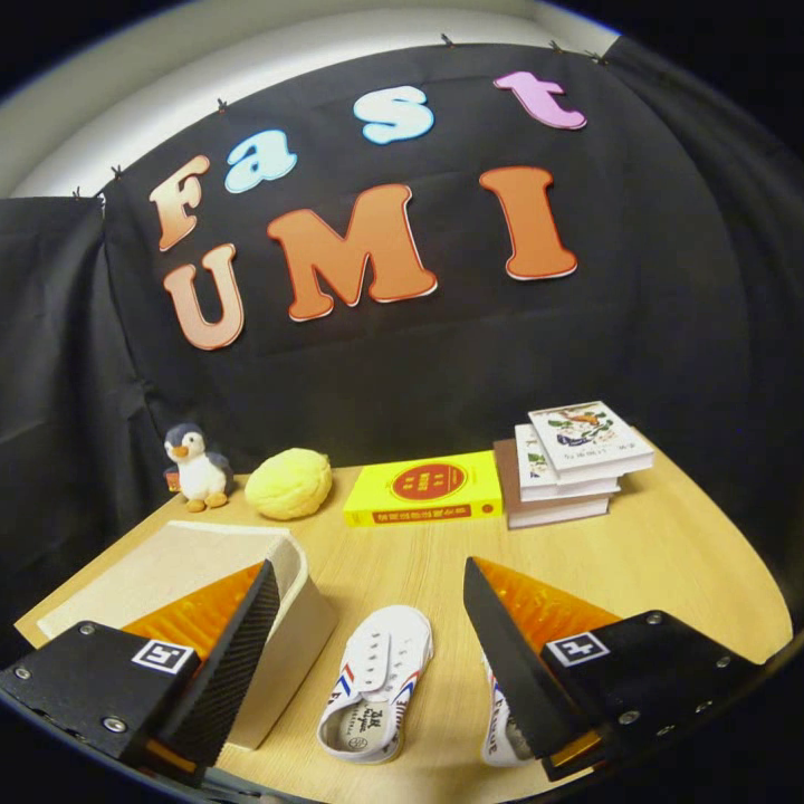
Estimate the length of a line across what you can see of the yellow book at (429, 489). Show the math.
Physical size ≈ 25.6 cm
Opposite edges: (346, 499), (498, 482)
Size in pixels = √((498 − 346)² + (499 − 482)²) = 153 px
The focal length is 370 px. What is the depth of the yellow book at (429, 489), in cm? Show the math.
Depth = focal length × physical size ÷ size in pixels = 370 × 25.6 ÷ 153 = 61.9 cm
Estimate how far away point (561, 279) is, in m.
0.651
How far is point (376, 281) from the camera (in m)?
0.763
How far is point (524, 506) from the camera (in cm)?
47.6
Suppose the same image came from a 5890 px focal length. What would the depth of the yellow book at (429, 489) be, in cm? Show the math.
Depth = focal length × physical size ÷ size in pixels = 5890 × 25.6 ÷ 153 = 985.5 cm
